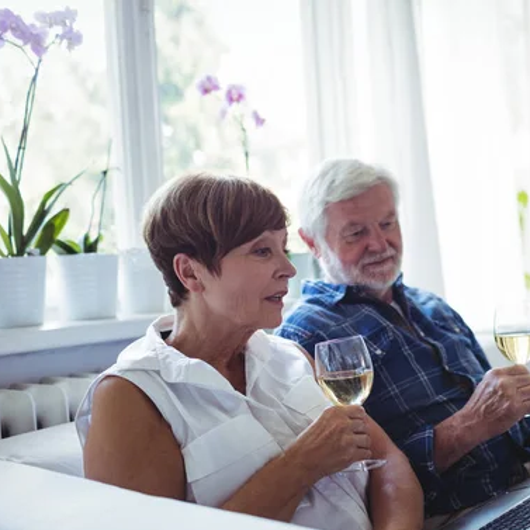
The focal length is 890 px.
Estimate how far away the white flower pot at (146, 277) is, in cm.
226.0
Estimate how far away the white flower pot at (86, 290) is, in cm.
209.8
